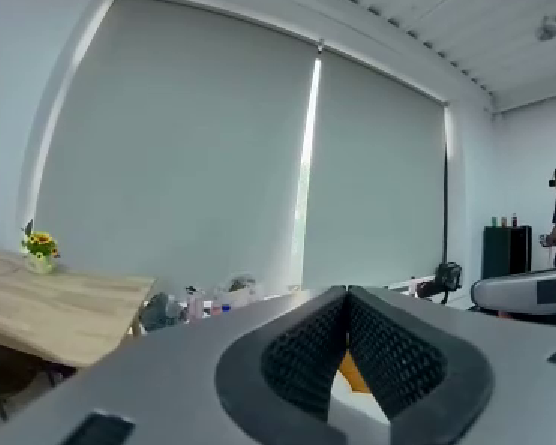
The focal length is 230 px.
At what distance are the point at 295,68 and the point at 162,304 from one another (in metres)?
1.841

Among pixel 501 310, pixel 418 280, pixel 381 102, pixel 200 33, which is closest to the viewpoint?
pixel 501 310

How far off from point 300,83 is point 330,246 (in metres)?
1.287

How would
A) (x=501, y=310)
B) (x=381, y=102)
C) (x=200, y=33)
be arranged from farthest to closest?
1. (x=381, y=102)
2. (x=200, y=33)
3. (x=501, y=310)

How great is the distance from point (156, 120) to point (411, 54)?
218.0cm

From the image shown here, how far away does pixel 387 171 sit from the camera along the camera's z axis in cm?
176.1

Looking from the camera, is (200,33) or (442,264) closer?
(200,33)

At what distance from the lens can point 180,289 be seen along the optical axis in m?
1.475

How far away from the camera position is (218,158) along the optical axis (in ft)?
4.798

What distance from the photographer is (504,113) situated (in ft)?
5.925

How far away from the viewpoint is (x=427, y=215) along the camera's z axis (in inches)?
75.99

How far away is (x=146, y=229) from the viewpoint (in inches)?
54.82

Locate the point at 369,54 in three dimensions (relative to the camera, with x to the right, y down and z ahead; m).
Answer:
(0.738, -1.472, 1.518)

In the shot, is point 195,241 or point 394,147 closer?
point 195,241

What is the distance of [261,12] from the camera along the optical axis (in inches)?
51.00

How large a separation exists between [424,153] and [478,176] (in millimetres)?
804

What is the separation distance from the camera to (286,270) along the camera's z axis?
5.410 feet

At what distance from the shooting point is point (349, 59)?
5.210ft

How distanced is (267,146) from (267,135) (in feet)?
0.248

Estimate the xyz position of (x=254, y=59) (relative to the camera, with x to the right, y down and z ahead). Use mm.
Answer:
(-242, -1184, 1441)

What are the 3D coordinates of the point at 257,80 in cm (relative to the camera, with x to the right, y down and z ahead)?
(-20.0, -101.1, 146.7)

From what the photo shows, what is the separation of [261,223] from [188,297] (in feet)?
2.075
